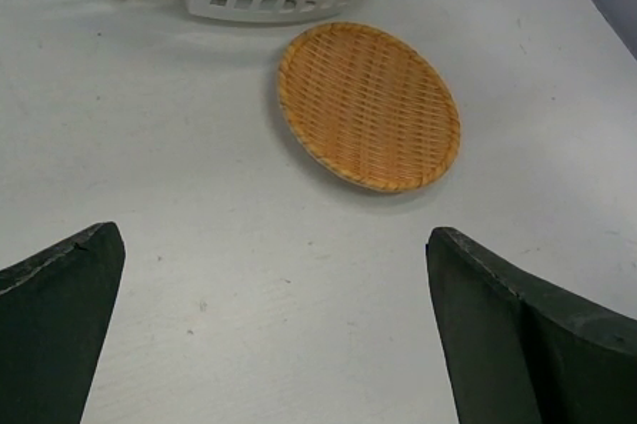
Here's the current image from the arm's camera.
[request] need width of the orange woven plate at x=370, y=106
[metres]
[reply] That'd be about 0.180 m.
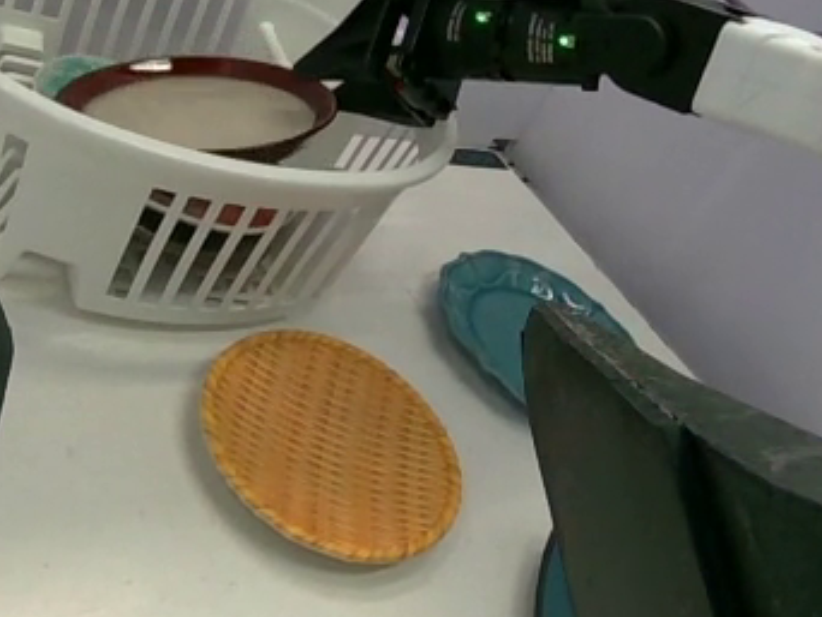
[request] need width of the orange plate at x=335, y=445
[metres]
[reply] That'd be about 0.175 m.
